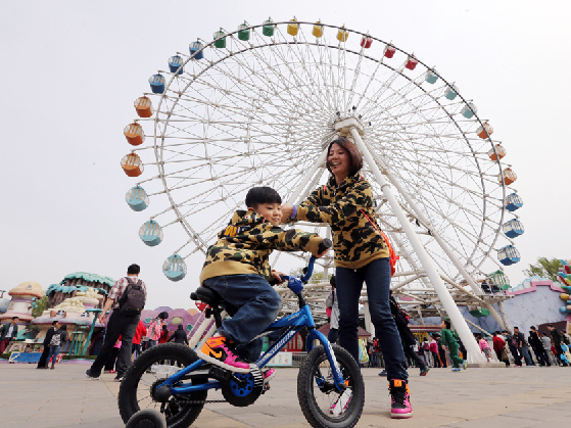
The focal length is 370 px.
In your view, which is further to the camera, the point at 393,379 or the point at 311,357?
the point at 393,379

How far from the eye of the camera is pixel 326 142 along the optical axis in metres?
12.9

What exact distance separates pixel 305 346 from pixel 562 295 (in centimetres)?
2360

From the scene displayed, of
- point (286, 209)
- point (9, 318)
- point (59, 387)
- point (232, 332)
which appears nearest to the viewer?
point (232, 332)

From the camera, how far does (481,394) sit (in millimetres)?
2900

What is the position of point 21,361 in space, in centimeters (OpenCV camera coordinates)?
(-1138, 636, 1620)

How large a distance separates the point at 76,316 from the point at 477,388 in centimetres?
2577

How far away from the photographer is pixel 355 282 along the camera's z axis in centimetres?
264

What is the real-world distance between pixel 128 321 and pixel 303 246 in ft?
13.1

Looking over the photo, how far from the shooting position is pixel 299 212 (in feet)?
7.36

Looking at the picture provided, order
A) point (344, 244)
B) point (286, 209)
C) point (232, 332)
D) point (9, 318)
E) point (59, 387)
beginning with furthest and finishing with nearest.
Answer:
point (9, 318)
point (59, 387)
point (344, 244)
point (286, 209)
point (232, 332)

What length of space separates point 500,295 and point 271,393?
52.7 ft

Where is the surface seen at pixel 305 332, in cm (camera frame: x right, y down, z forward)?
(11, 63, 197)

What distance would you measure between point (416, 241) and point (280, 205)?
8.18 metres

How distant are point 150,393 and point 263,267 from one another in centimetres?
77

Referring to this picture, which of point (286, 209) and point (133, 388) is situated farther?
point (286, 209)

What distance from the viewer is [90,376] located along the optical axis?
518cm

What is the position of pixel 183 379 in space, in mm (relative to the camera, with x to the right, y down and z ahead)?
(-454, 737, 1651)

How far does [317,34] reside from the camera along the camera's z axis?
13843 millimetres

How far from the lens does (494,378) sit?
484cm

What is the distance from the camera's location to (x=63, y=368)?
11083 mm

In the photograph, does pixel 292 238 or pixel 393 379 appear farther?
pixel 393 379

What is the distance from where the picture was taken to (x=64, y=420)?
6.88 ft
